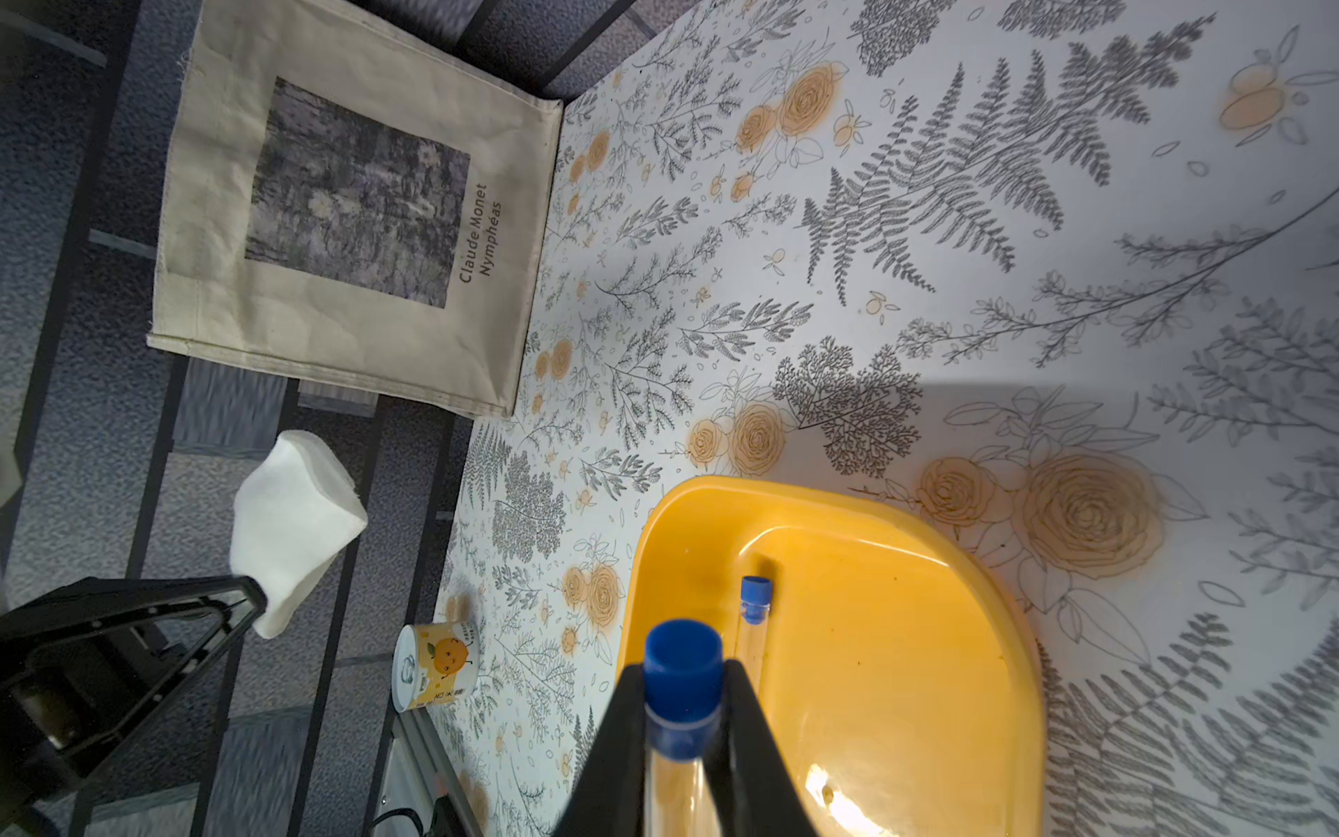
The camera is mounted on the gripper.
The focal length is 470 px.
Question: How wide must the gripper open to fit around the small can? (Unit: mm) Answer in JSON.
Answer: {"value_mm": 86}

Question: i need the depth for the floral table cover
(Unit: mm) Answer in JSON.
Answer: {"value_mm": 213}

Question: Report the point-to-point distance between the small can at [434, 667] and the floral table cover at [941, 248]. (Unit: mm) Answer in JSON.
Answer: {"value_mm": 524}

Question: How far away from the viewer does the small can sit? (Unit: mm) Answer in JSON.
Answer: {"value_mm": 457}

